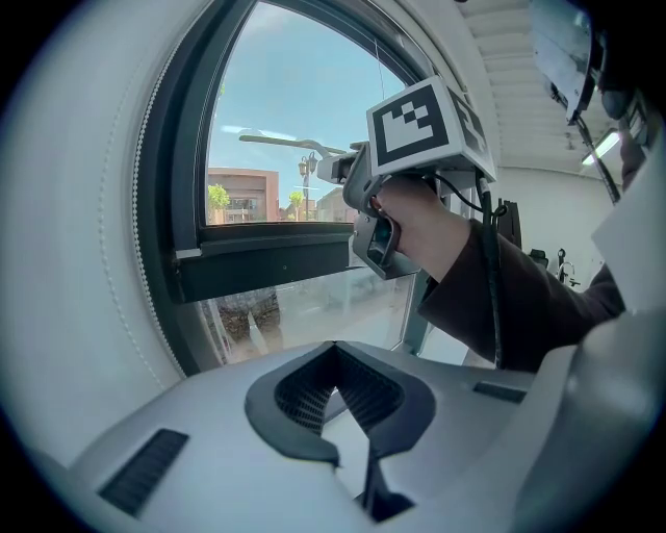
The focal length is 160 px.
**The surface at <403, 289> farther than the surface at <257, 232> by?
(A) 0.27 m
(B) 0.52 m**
(B)

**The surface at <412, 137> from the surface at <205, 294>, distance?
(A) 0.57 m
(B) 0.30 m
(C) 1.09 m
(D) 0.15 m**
(B)

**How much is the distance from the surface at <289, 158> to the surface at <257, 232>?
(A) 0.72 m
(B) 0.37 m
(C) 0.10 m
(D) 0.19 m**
(D)

